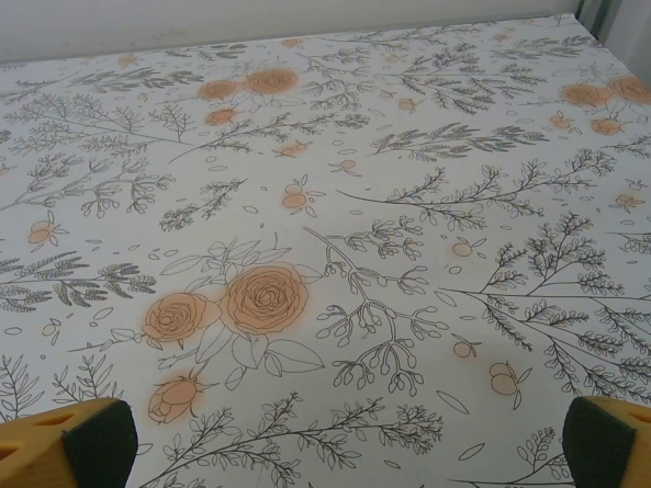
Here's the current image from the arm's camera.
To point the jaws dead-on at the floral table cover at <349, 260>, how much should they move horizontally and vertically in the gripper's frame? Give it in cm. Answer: Right by 0.1 centimeters / down by 2.1 centimeters.
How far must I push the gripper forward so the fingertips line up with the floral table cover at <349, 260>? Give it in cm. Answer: 12.2 centimeters.
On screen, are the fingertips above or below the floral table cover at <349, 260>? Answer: Below.
